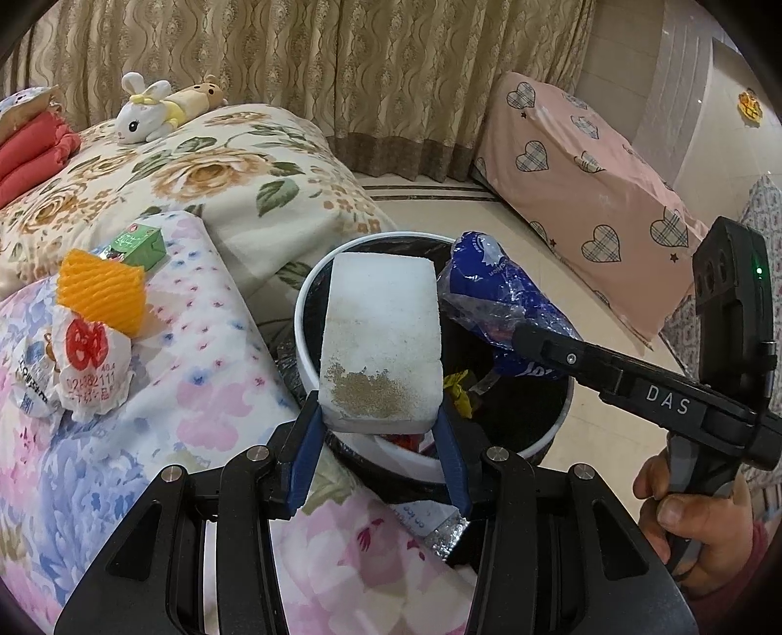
Let's figure out how wide the white rectangular foam block is.

around 1.8 in

Tell me how far into the scene the small green carton sits, measured from the camera.

around 8.3 in

I'm wondering how far the small green carton at column 140, row 245 is from the white rectangular foam block at column 381, row 369.

around 10.2 in

